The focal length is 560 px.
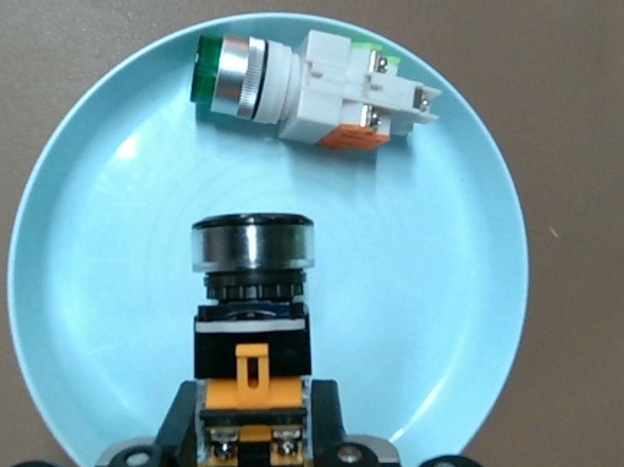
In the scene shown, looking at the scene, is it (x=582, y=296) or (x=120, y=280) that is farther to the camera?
(x=582, y=296)

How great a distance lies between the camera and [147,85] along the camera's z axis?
0.193 m

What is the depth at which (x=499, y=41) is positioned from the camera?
0.235 metres

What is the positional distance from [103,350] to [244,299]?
0.265 ft

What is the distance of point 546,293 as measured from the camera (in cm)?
24.3

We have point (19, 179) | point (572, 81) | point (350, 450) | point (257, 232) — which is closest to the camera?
point (350, 450)

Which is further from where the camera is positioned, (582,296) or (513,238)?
(582,296)

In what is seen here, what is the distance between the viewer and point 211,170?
20.5cm

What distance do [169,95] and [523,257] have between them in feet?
0.484

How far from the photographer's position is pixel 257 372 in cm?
14.2

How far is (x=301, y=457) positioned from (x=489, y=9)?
0.632 feet

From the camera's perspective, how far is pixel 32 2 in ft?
0.623

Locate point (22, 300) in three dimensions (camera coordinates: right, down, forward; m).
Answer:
(-0.095, 0.022, 0.180)

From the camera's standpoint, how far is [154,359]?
202mm

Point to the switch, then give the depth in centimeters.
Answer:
(248, 339), 14.0 centimeters

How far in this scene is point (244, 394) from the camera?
0.455ft

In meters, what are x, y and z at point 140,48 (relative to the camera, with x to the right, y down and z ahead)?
(-0.063, -0.068, 0.200)

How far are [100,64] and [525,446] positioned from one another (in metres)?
0.229
